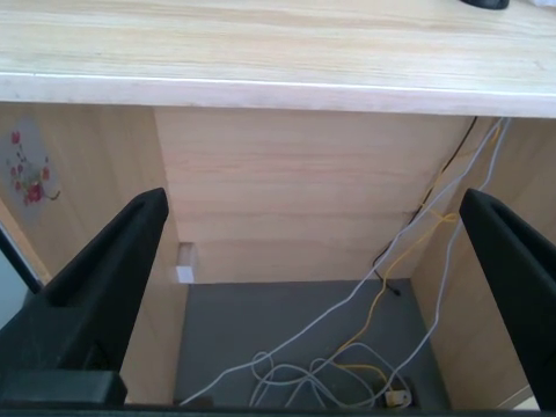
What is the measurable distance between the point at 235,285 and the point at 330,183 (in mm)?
449

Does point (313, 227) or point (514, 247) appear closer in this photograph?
point (514, 247)

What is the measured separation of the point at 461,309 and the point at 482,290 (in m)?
0.098

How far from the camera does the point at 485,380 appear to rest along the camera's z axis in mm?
846

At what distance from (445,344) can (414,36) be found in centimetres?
92.8

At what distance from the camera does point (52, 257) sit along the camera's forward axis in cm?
39.8

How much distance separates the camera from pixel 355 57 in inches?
10.51

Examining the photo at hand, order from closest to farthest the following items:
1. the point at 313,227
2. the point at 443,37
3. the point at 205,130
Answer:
the point at 443,37 → the point at 205,130 → the point at 313,227

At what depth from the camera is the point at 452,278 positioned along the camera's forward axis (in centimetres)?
96.9

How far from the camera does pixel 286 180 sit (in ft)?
2.916

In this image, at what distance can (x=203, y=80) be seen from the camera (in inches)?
9.08

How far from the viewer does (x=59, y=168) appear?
1.293 feet

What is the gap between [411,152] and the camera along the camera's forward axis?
857 mm

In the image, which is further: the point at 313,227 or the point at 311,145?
the point at 313,227

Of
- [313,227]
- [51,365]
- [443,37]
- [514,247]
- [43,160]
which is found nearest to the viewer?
[51,365]

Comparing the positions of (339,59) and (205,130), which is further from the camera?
(205,130)

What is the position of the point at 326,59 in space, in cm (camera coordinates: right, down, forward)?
(3.3, -10.1, 26.2)

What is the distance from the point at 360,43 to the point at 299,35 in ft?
0.154

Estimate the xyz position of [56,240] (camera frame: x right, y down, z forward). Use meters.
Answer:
(-0.230, 0.034, 0.401)

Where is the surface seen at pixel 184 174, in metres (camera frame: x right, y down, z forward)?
(-0.206, -0.074, 0.853)

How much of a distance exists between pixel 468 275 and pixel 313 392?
1.604ft

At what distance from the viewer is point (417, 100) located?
243mm

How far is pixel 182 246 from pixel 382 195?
0.529 meters
